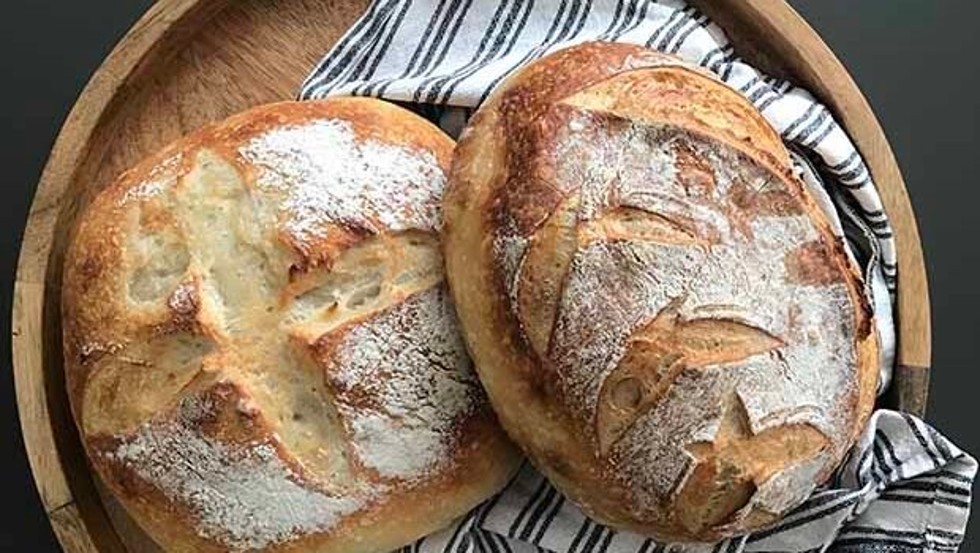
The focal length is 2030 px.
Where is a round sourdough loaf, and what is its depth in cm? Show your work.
Location: (656, 294)
Opposite edges: (528, 67), (775, 517)
Size in the image = √((775 - 528)² + (517 - 67)²) = 513 px
True size ≈ 24.0 cm
Distance from the camera = focal length × true size / size in the image = 2030 × 24.0 / 513 = 95.0 cm
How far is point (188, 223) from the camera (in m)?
0.997
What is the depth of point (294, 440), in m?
0.987
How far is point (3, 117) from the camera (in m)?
1.159
